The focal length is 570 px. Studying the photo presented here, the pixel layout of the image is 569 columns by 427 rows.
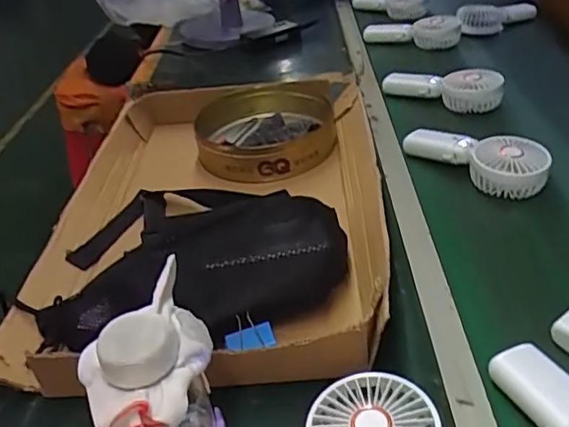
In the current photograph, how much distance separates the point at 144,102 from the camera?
796mm

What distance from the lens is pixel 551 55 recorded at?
1.153 m

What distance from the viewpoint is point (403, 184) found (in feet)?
2.906

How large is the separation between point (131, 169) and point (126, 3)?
0.443 meters

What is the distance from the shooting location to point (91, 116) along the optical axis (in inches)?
53.12

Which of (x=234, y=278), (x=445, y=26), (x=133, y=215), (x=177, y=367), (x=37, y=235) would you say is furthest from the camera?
(x=37, y=235)

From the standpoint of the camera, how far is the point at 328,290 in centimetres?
51.5

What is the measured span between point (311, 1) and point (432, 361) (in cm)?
105.2

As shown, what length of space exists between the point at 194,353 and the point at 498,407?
24.6cm

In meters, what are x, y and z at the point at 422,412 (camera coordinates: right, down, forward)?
(0.092, 0.132, 0.375)

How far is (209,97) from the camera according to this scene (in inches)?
31.80

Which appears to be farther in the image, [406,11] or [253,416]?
[406,11]

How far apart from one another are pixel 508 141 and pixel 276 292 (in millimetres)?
370

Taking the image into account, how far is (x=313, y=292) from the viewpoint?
501 mm

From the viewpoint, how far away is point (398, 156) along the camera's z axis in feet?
2.861

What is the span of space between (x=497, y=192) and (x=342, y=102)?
10.31 inches

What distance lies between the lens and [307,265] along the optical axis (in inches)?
20.30

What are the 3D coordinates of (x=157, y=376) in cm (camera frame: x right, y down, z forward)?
(-7.2, 9.2, 31.9)

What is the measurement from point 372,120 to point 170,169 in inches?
12.87

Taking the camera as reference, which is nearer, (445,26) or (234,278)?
(234,278)

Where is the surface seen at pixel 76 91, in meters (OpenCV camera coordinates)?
(-0.473, -0.276, 1.287)

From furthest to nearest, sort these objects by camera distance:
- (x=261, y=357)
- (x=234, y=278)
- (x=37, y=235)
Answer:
1. (x=37, y=235)
2. (x=234, y=278)
3. (x=261, y=357)

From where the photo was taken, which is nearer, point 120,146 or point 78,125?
point 120,146
